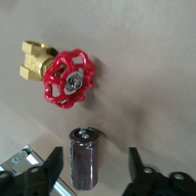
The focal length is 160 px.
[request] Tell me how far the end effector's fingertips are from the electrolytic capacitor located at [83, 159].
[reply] Roughly 1.9 cm.
